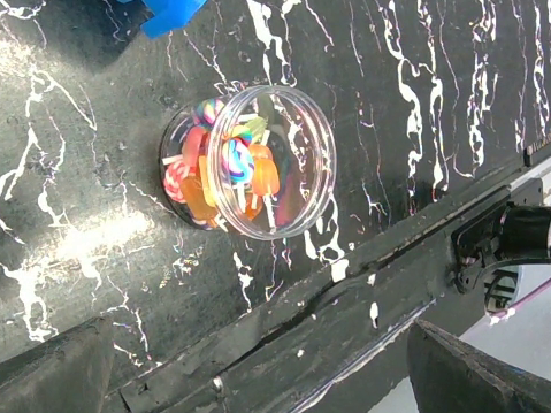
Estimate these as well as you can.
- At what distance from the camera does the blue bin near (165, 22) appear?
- Around 233 mm.
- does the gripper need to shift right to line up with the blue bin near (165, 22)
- No.
